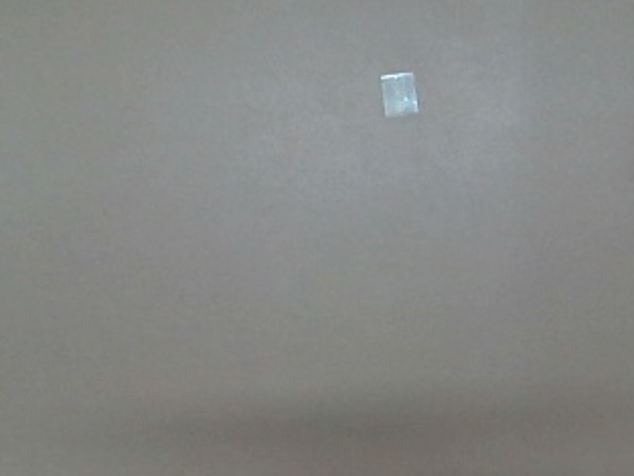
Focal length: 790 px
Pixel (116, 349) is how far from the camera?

Approximately 60.3 cm.

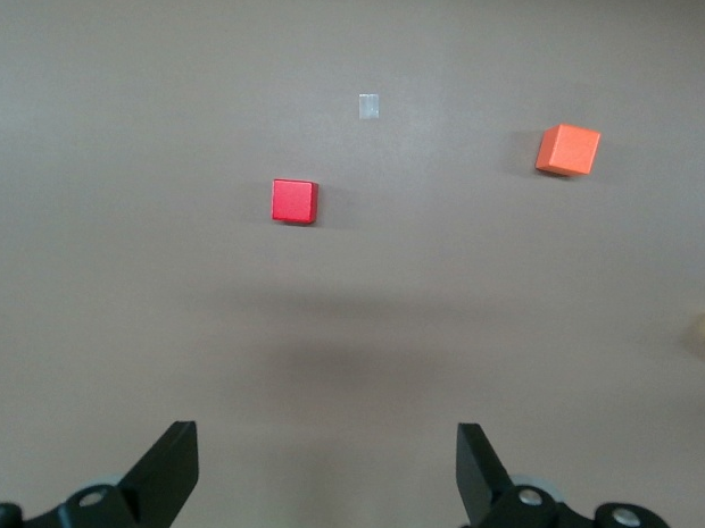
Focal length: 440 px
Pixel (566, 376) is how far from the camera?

Approximately 60.5 cm.

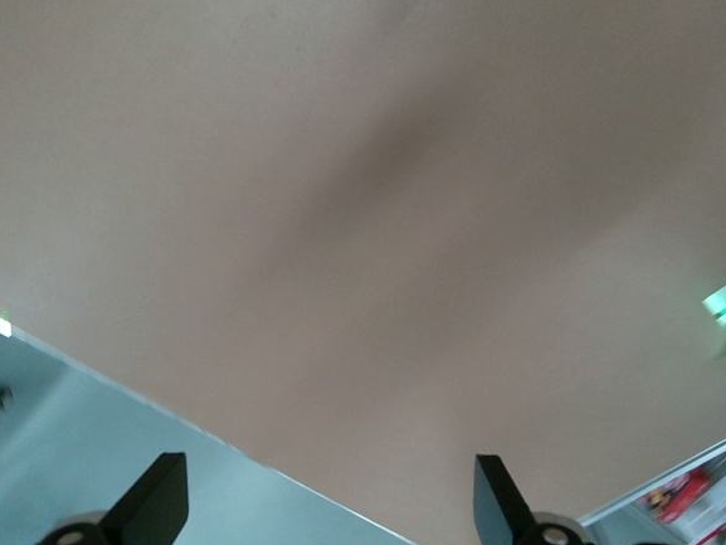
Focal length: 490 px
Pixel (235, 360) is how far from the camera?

Approximately 59.2 cm.

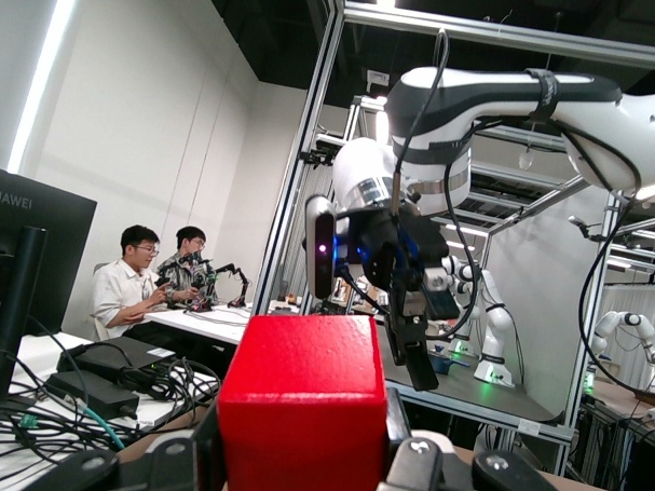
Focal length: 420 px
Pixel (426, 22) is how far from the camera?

Approximately 126.1 cm.

